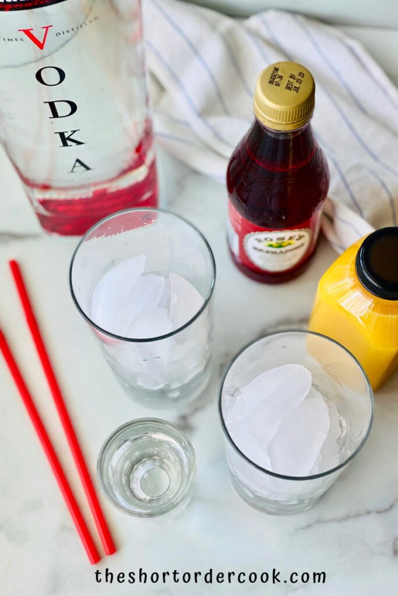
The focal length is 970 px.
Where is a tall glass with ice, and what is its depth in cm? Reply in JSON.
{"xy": [148, 301], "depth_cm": 54.0}
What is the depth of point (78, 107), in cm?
52.7
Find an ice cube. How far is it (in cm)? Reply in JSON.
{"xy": [271, 400], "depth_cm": 52.5}
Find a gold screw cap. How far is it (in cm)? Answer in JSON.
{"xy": [284, 96], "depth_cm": 47.9}
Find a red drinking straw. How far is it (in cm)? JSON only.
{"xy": [62, 413], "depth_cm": 57.4}
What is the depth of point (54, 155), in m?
0.553
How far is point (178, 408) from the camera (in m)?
0.576
